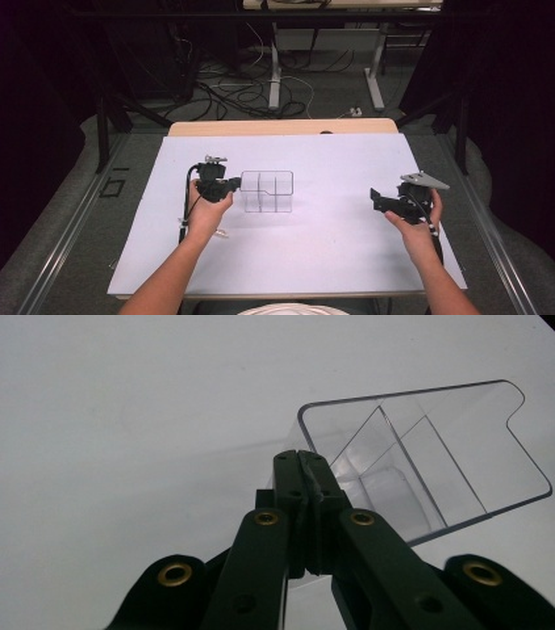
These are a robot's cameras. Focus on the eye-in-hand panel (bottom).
(1) Distance from camera: which is greater, the box seen at (424, 458) or the surface at (53, 492)?
Solution: the box seen at (424, 458)
(2) What's the distance from my viewpoint to the surface at (419, 508) in mm?
Solution: about 226 mm
(3) Estimate how far from the lens the surface at (208, 448) is. (Unit: mm)
Solution: about 208 mm
(4) Give the depth of the surface at (369, 461) relative to the camera. (Unit: mm)
Solution: about 226 mm
(5) If you measured from the camera, would the surface at (227, 340) or the surface at (118, 556) be closer?
Solution: the surface at (118, 556)
(6) Depth estimate for the surface at (161, 356), please. (Unit: mm)
Solution: about 235 mm
